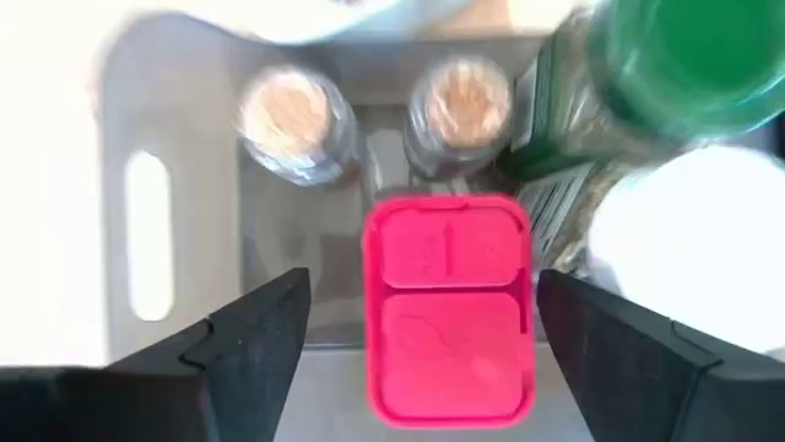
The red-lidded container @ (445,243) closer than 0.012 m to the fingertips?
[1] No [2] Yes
1
